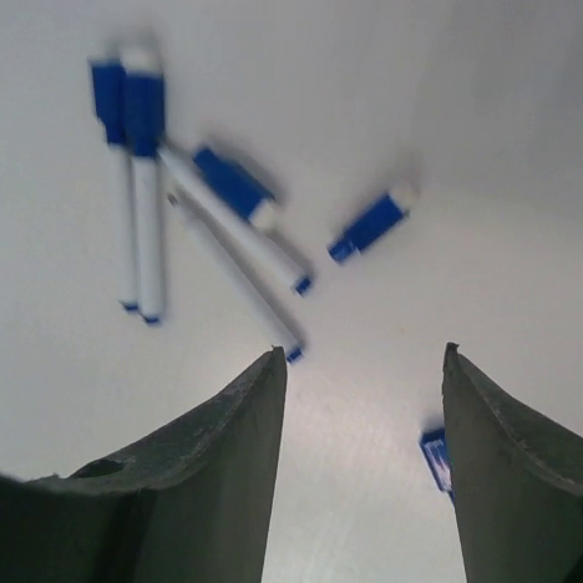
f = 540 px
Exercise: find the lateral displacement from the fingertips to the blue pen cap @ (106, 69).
Left 10.2 cm.
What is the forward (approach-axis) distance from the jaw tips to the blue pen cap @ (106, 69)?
12.2 cm.
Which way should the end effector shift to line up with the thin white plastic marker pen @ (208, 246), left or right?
Left.
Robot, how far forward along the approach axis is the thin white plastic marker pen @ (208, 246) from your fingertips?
7.9 cm.
